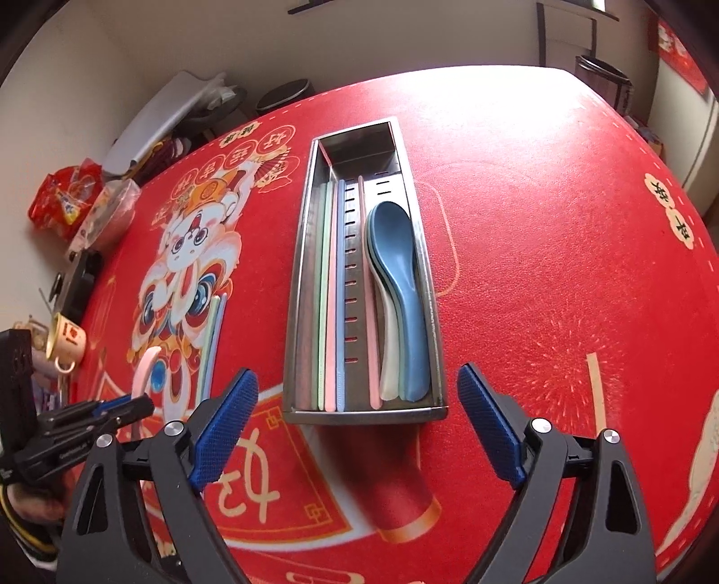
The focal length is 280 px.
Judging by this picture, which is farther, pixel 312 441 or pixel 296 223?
pixel 296 223

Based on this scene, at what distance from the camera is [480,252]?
204mm

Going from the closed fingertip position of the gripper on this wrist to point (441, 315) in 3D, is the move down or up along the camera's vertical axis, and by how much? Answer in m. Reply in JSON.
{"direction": "up", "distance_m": 0.024}

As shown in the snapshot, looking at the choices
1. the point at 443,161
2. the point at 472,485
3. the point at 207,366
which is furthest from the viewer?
the point at 443,161

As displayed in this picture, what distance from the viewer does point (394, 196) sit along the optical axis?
0.25 m

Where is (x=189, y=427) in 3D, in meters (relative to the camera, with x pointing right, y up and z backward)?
(-0.055, -0.043, -0.073)

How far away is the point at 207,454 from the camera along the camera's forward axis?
68mm

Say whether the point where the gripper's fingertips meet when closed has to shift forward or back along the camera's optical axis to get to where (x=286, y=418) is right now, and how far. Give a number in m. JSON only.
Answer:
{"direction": "forward", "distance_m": 0.024}

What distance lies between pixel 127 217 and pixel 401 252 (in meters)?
0.62

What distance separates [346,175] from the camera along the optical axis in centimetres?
28.8

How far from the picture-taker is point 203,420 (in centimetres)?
7.8

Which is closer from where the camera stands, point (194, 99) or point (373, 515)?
point (373, 515)

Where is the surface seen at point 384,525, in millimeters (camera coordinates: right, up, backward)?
(21, -153, -141)

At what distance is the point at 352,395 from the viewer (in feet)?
0.62

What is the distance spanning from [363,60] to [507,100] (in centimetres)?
90.6

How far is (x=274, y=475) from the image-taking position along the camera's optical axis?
0.18 m

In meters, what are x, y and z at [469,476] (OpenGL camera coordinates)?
(0.074, -0.114, -0.141)

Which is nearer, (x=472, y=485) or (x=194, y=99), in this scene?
(x=472, y=485)

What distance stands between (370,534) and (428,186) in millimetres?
298

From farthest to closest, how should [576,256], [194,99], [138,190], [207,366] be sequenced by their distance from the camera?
1. [194,99]
2. [138,190]
3. [207,366]
4. [576,256]

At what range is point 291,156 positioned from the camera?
0.34 meters

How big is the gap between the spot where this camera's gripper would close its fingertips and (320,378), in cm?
7.0

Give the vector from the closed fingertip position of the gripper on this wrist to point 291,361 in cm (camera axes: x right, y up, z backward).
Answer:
(-4.0, -0.3, -4.0)

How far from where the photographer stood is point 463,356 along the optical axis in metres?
0.18

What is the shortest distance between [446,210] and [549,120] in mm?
241

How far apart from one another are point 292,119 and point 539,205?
41.3cm

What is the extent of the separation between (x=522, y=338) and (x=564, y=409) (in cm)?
6.1
